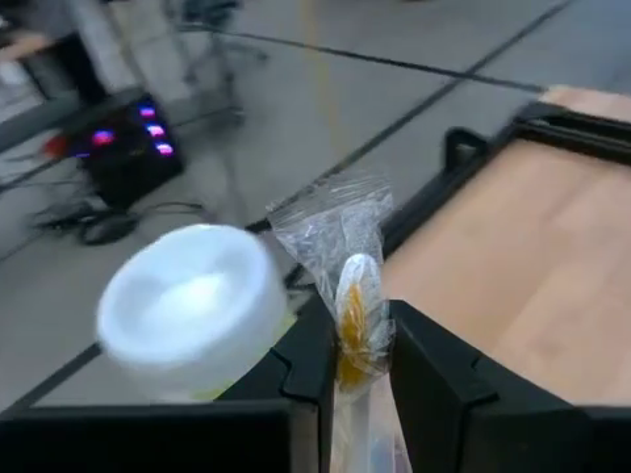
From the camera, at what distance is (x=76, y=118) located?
86.85 inches

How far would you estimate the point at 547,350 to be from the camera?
15.46 inches

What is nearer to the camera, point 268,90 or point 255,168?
point 255,168

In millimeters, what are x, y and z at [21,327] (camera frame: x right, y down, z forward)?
(-1282, 399, 1856)

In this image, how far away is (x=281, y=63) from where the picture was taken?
355.9 cm

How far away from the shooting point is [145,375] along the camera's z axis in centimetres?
22.2

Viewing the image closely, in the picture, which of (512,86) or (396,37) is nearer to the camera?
(512,86)

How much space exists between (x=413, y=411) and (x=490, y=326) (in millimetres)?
380

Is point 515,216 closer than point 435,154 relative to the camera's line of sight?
Yes

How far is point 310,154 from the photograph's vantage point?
95.58 inches

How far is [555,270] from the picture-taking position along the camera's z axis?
0.456 m

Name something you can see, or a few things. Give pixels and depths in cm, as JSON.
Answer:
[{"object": "wrapped toothbrush", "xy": [351, 309], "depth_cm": 9.0}, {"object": "white lid", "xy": [193, 309], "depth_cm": 23.1}, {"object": "wrapper", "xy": [331, 224], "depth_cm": 9.6}]

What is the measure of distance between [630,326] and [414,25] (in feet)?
12.412

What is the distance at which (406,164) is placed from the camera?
2183 mm

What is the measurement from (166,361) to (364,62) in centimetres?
338.3

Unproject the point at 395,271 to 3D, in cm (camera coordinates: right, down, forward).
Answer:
(9.4, 4.1, 50.3)

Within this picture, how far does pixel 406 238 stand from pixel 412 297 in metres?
0.093

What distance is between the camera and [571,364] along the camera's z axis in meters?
0.379
